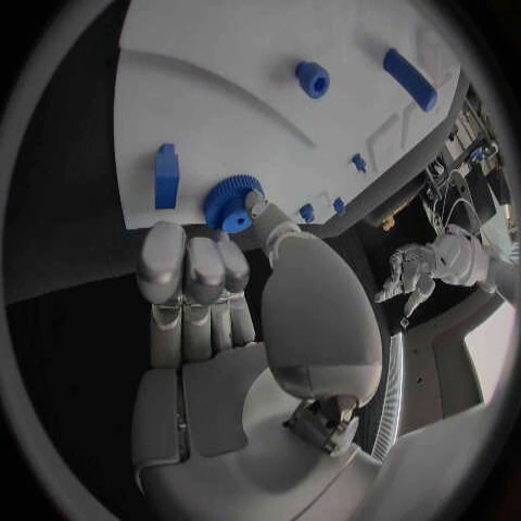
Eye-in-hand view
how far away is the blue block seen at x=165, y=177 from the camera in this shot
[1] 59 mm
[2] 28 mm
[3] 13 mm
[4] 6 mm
1
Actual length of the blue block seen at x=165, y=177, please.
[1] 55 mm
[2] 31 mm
2
